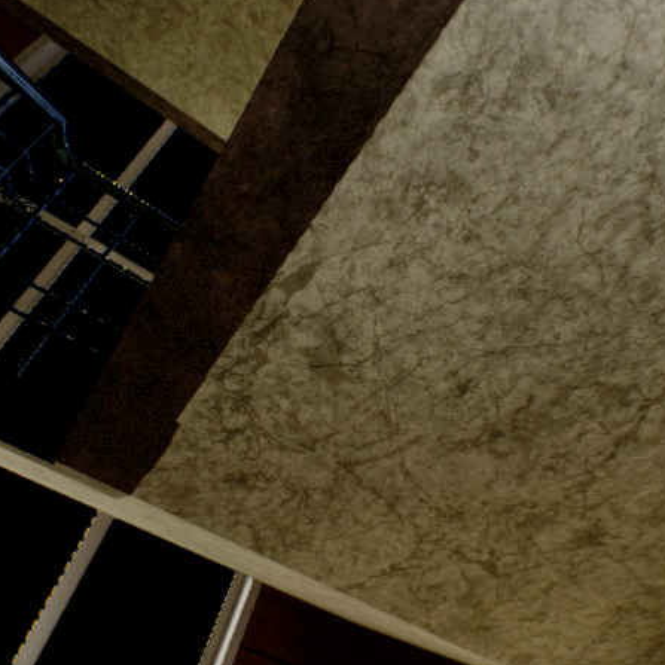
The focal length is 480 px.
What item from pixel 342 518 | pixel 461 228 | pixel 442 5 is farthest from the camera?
pixel 342 518

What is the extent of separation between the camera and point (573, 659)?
1874 millimetres

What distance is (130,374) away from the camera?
4.02 feet

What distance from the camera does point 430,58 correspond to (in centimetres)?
87

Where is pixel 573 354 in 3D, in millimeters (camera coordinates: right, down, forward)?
(574, 55, 1185)

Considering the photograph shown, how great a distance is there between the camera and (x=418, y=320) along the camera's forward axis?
44.9 inches

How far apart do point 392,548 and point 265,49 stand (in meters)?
3.86

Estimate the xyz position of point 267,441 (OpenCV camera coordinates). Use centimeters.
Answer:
(-19, 31, 134)

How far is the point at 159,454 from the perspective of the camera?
1365 mm

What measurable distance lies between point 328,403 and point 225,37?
3.80 meters

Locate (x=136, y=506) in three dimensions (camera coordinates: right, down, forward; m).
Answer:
(-0.76, 0.67, 1.77)

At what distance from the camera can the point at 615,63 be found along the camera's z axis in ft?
2.89

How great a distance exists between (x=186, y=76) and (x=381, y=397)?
421 cm

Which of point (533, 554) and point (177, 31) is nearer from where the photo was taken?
point (533, 554)

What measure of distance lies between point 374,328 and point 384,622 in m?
1.86

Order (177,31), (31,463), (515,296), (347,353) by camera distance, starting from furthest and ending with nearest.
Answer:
(177,31) → (31,463) → (347,353) → (515,296)

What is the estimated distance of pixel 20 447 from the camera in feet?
4.83

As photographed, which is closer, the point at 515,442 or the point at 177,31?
the point at 515,442

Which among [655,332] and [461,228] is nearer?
[461,228]

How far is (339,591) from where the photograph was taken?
1.68 m

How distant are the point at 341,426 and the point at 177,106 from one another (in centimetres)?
440

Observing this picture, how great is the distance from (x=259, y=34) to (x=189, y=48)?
0.71 meters

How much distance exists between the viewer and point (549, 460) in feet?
4.46
